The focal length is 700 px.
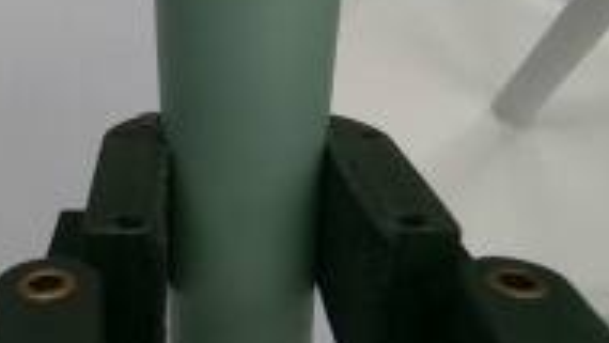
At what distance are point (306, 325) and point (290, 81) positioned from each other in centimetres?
3.8

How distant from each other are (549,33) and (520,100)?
0.04 meters

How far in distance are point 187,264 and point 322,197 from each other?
2.1 centimetres

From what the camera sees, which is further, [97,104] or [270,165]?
[97,104]

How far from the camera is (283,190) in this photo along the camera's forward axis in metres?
0.09

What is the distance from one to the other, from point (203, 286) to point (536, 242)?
0.25m

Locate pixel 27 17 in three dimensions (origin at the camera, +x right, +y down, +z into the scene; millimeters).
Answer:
(-133, -74, 315)

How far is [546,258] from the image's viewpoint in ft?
1.03

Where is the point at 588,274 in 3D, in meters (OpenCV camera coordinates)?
(0.113, 0.041, 0.314)

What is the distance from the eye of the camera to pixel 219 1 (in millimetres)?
82

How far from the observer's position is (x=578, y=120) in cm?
37.2

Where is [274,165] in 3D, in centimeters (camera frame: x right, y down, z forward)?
(-0.4, -0.1, 9.1)

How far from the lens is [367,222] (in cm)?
8.3

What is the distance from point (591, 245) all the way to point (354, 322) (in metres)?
0.27

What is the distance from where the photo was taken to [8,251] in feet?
0.80

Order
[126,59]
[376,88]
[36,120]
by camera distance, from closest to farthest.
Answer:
[36,120]
[126,59]
[376,88]

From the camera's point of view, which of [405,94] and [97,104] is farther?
[405,94]

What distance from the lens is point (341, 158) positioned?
94mm

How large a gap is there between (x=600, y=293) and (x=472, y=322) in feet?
0.85

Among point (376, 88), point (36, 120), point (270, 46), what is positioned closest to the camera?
point (270, 46)

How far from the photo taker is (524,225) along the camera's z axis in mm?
324

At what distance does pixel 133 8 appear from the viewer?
0.34 meters
